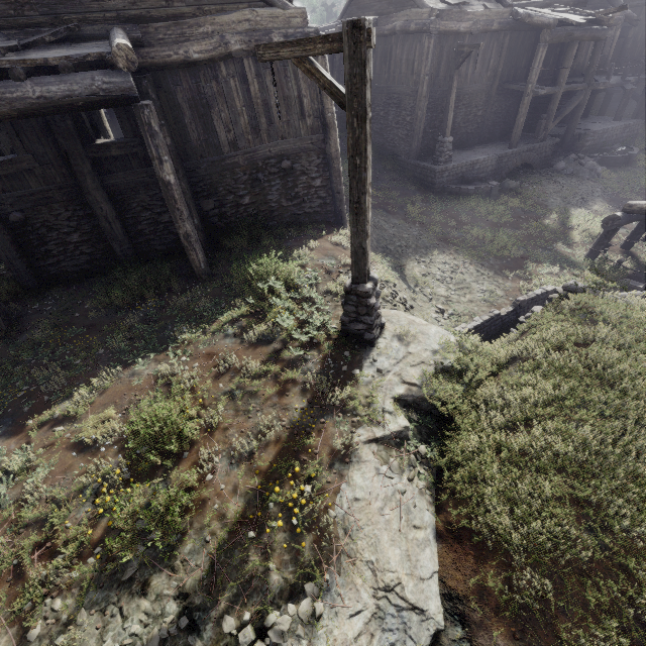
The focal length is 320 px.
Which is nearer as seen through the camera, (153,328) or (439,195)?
(153,328)

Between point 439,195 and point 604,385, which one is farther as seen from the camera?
point 439,195

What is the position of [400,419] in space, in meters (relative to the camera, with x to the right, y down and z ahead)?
(1.26, 1.57, 5.25)

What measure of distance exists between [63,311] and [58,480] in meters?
5.20

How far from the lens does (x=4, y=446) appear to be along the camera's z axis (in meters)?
5.08

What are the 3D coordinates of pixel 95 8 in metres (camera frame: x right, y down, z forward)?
(-4.96, -6.86, 7.04)

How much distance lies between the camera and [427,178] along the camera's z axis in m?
16.9

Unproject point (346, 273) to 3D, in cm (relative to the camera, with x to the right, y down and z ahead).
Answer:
(64, -135, 873)

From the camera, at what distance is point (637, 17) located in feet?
63.9

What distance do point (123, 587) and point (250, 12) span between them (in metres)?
11.5

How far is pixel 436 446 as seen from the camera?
17.9 ft

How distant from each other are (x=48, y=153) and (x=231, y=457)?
8758mm

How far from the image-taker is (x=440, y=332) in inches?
268

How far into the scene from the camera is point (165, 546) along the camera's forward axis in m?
3.93

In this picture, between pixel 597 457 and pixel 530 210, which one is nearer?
pixel 597 457

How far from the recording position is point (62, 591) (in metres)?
3.67

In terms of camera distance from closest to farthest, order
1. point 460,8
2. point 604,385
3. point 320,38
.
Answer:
point 320,38
point 604,385
point 460,8

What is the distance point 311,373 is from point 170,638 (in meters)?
3.72

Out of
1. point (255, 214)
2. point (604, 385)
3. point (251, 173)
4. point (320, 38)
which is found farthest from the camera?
point (255, 214)

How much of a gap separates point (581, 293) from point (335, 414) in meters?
5.90

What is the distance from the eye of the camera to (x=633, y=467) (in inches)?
151

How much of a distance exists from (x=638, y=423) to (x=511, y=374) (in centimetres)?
165

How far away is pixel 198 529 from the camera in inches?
157
